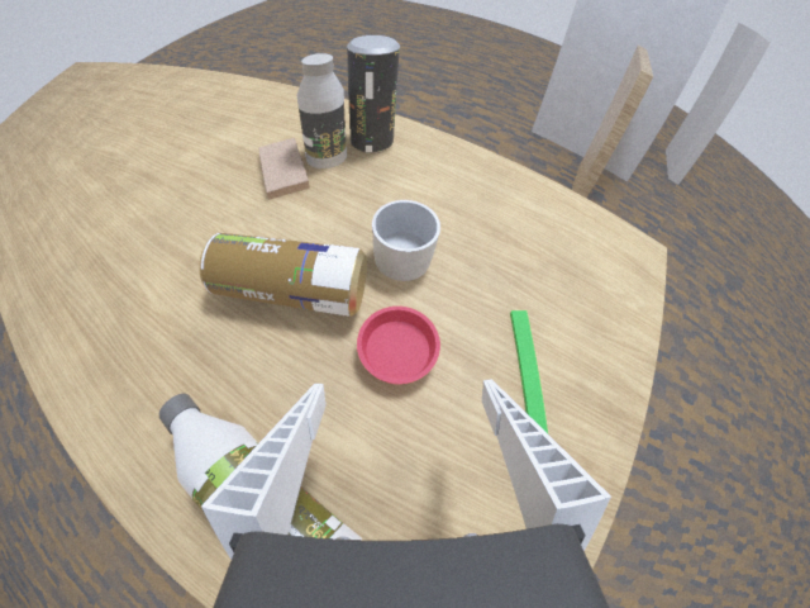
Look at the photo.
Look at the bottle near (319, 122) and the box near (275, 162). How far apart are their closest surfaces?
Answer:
Approximately 0.6 centimetres.
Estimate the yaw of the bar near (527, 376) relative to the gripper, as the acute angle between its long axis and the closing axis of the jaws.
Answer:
Approximately 89 degrees.
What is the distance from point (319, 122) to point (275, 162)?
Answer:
Approximately 7.6 centimetres.
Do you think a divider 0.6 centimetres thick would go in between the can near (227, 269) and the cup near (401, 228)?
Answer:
Yes.
